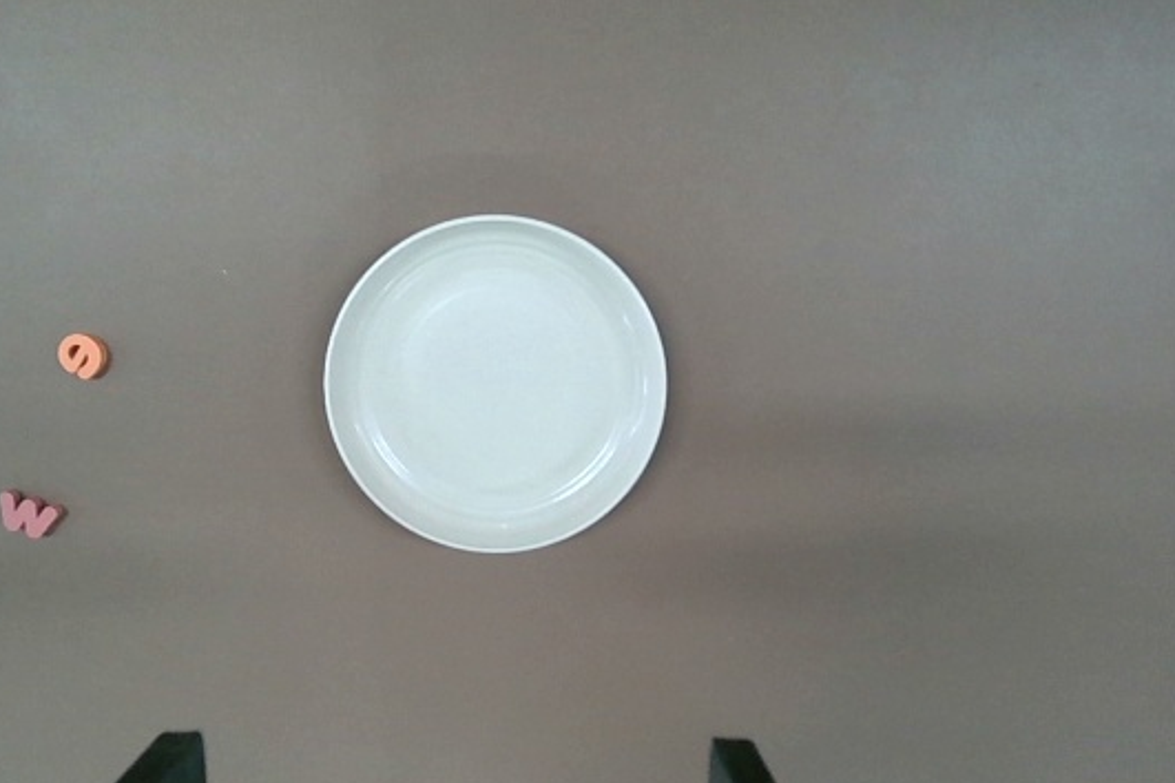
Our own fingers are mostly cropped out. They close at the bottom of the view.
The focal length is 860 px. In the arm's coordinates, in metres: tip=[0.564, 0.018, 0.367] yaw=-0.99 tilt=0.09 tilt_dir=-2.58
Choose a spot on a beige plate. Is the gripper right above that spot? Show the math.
Beige plate: pixel (496, 385)
Spot straight below the gripper: (498, 421)
Gap right in the image ≈ -0.001 m
Gap up in the image ≈ 0.022 m
Image right, in the arm's axes = (cos(yaw), sin(yaw)) = (cos(-0.99), sin(-0.99)) = (0.549, -0.836)
Image up, in the arm's axes = (-sin(yaw), cos(yaw)) = (0.836, 0.549)
Move = gap right × image right + gap up × image up = -0.001 × (0.549, -0.836) + 0.022 × (0.836, 0.549) = (0.018, 0.013) m
Goal = tip + move = (0.564, 0.018) + (0.018, 0.013) = (0.582, 0.031) m
Length of the move = √(0.018² + 0.013²) = 0.022 m
Lined up (within 0.02 m)? 0.022 ≥ 0.02, so no
